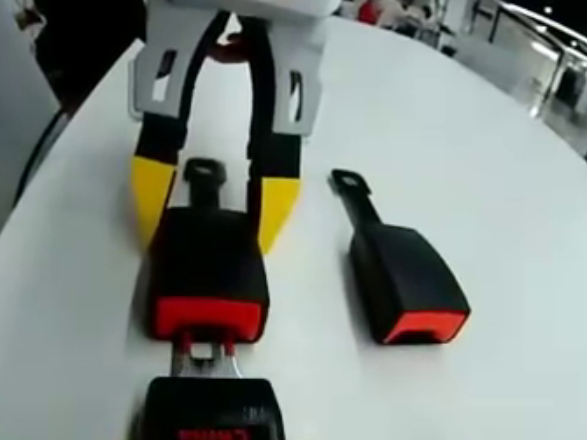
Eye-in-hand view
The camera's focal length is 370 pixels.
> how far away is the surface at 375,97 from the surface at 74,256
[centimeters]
46.3 cm
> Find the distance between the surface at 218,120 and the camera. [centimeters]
33.8 cm
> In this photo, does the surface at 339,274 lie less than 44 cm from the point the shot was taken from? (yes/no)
yes
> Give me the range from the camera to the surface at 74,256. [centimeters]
17.6 cm
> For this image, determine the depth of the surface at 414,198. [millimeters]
309 mm
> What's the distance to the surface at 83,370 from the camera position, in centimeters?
13.0 cm
